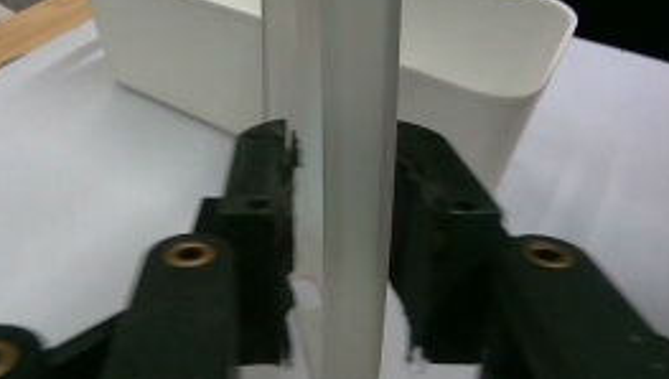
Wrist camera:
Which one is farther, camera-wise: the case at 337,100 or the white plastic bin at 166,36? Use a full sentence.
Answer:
Of the case at 337,100 and the white plastic bin at 166,36, the one farther from the camera is the white plastic bin.
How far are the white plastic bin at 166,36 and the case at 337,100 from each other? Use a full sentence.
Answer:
The segment joining the white plastic bin at 166,36 and the case at 337,100 has a length of 269 mm.
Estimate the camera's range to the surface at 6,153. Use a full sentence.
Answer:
The picture puts the surface at 6,153 at a depth of 320 mm.
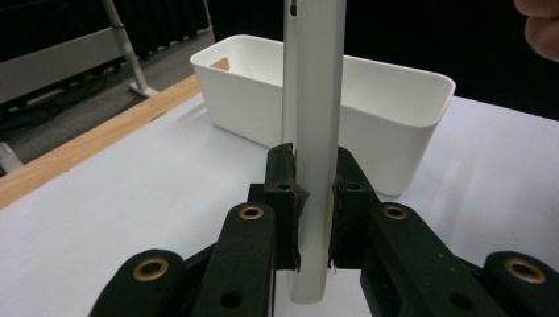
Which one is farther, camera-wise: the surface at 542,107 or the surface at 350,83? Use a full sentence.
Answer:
Of the surface at 542,107 and the surface at 350,83, the one farther from the camera is the surface at 542,107.
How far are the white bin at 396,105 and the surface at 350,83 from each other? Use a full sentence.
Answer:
The segment joining the white bin at 396,105 and the surface at 350,83 has a length of 57 mm.
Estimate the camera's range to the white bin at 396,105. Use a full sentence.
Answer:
The picture puts the white bin at 396,105 at a depth of 313 mm.
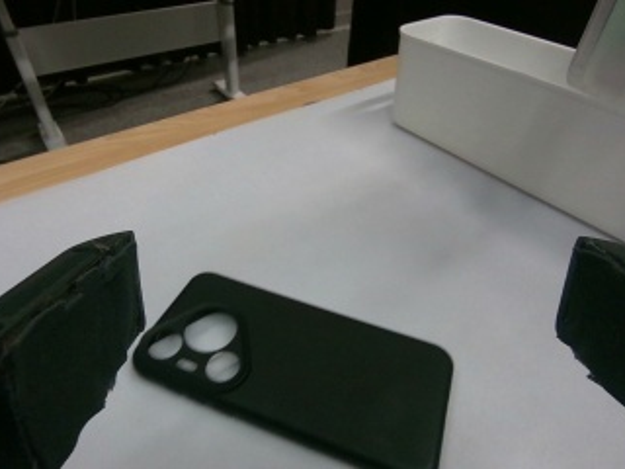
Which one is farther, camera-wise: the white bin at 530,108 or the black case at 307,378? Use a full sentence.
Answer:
Of the white bin at 530,108 and the black case at 307,378, the one farther from the camera is the white bin.
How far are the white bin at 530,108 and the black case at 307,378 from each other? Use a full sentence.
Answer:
The segment joining the white bin at 530,108 and the black case at 307,378 has a length of 266 mm.
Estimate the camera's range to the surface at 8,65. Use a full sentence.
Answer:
The picture puts the surface at 8,65 at a depth of 1609 mm.
